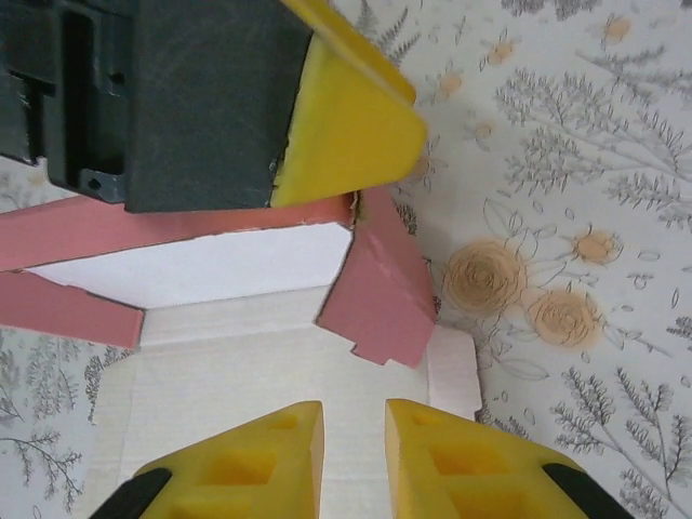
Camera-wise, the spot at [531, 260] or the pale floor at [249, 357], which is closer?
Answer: the spot at [531, 260]
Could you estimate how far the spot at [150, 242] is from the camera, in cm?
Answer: Approximately 12.8cm.
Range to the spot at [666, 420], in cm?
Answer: 17.4cm from the camera.
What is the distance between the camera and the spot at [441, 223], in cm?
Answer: That's 23.6cm.
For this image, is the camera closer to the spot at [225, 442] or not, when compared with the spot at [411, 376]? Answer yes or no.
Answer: Yes.
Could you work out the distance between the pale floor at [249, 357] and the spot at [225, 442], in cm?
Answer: Close to 18.5cm.
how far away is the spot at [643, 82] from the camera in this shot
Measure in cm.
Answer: Depth: 22.3cm.
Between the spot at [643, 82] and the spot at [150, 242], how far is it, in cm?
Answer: They're about 25.4cm apart.
